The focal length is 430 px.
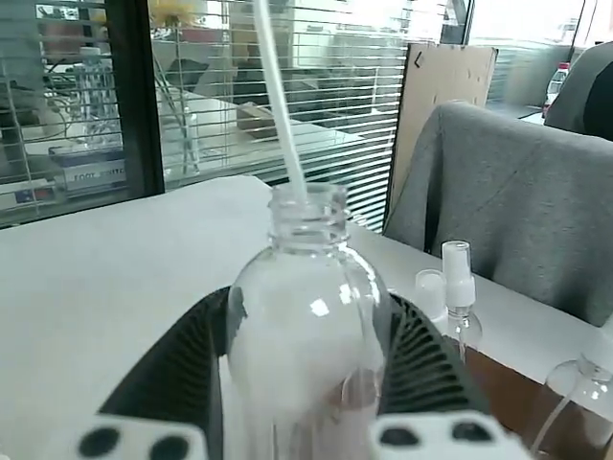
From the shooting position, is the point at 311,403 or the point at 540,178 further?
the point at 540,178

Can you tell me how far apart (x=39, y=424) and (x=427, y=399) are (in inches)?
12.90

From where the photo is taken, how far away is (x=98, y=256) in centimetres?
50.2

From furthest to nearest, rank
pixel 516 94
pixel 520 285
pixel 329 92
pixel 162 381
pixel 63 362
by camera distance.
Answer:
pixel 516 94 > pixel 329 92 > pixel 520 285 > pixel 63 362 > pixel 162 381

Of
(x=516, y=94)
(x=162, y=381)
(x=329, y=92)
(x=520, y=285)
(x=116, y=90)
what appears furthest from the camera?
(x=516, y=94)

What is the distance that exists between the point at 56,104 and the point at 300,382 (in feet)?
2.456

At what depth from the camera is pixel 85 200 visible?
0.753 meters

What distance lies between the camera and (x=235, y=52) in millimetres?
830

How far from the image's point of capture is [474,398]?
0.277ft

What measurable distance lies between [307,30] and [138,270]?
685 mm

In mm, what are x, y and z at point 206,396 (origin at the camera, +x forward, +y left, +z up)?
(88, 22, -34)

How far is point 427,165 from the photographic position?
56.8 cm

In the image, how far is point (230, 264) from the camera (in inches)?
19.93

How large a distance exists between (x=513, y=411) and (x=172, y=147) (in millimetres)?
709

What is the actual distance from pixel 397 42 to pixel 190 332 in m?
1.160

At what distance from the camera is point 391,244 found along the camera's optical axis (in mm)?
584

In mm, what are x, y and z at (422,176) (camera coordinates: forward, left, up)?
(576, -143, 71)

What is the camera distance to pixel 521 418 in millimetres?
332

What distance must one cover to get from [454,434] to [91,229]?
0.574m

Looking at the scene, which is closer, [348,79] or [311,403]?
[311,403]

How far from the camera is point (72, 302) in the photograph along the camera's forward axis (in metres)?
0.426

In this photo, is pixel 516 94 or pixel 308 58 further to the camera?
pixel 516 94

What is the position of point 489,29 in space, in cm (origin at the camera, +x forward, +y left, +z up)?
(145.9, -58.7, 67.6)
